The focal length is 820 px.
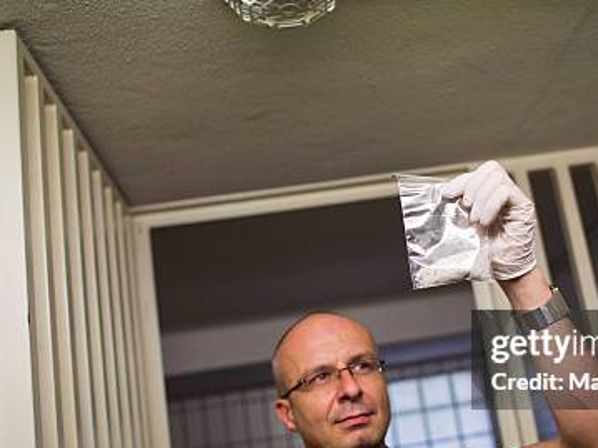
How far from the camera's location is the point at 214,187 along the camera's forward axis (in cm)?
207

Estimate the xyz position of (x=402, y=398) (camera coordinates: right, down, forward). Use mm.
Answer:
(623, 1056, 4877)

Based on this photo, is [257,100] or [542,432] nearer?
[257,100]

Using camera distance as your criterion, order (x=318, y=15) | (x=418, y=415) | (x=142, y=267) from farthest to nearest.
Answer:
(x=418, y=415) → (x=142, y=267) → (x=318, y=15)

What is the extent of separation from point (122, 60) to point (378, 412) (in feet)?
2.37

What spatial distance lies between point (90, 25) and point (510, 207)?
2.32 ft

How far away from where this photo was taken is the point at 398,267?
3.20m

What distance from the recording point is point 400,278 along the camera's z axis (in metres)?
3.38

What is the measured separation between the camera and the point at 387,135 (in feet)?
6.12

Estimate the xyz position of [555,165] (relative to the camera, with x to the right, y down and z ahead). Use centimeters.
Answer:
(68, -15, 211)

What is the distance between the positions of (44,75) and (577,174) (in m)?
1.57

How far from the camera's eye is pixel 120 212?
2037 millimetres

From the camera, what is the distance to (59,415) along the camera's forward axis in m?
1.33

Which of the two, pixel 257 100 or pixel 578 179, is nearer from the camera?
pixel 257 100

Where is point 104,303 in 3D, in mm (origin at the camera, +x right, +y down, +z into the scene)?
(-402, 167, 1744)

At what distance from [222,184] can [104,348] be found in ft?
1.74

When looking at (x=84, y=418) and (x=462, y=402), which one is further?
(x=462, y=402)

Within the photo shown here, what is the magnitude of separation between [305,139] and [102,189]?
461mm

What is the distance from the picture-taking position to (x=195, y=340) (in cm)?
357

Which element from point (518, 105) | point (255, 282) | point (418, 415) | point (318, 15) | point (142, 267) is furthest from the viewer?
point (418, 415)

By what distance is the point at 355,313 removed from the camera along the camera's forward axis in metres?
3.64

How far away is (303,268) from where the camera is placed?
309 cm

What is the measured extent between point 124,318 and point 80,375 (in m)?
0.46
